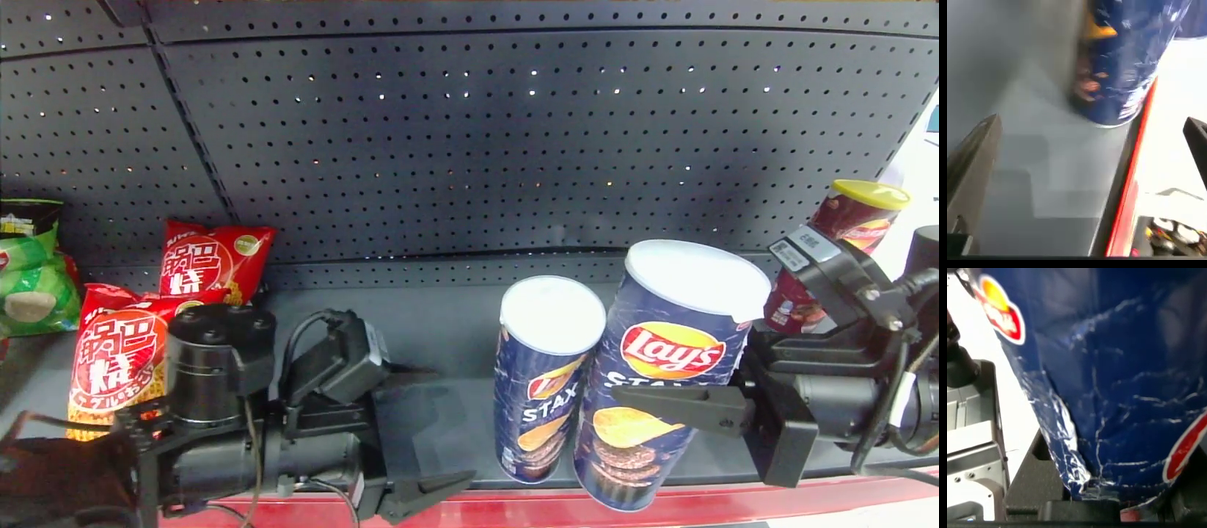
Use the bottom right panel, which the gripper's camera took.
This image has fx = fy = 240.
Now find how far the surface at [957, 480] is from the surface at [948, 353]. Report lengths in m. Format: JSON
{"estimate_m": 0.24}
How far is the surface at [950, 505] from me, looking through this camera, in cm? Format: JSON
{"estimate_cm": 39}
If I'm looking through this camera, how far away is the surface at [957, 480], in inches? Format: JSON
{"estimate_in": 17}
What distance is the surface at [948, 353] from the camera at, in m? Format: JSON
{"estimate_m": 0.47}
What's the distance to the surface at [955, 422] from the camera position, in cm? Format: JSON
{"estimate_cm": 48}
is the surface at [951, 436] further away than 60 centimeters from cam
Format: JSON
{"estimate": false}
